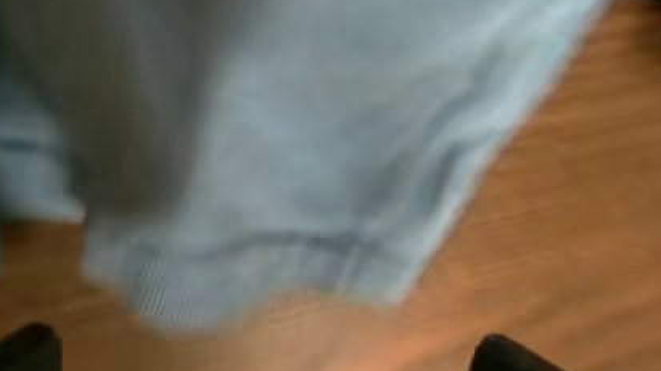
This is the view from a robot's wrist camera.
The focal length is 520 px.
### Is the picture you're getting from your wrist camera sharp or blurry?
It is blurry.

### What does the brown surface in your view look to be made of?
Wood, or something wood-look

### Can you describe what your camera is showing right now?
A blurry close-up of a pale blue-grey piece of fabric, possibly a garment, above or on a brown wood-look surface, with dark gripper tips at the bottom edge.

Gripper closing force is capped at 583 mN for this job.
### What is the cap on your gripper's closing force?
The closing force is capped at 583 mN.

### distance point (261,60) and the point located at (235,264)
roughly 4.9cm

